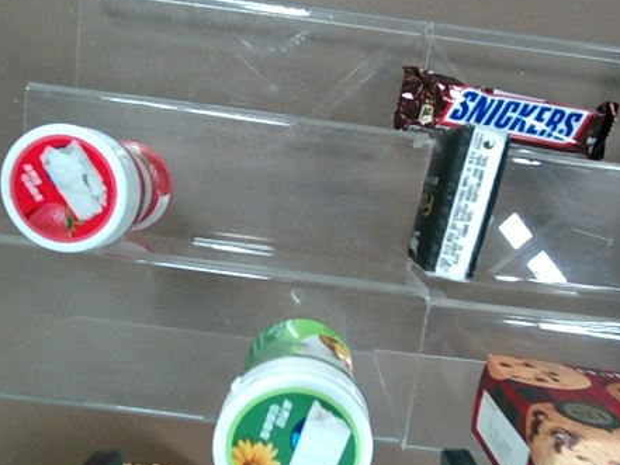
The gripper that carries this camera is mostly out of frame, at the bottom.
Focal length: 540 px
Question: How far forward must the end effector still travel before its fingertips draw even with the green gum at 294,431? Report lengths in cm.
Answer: 2.8 cm

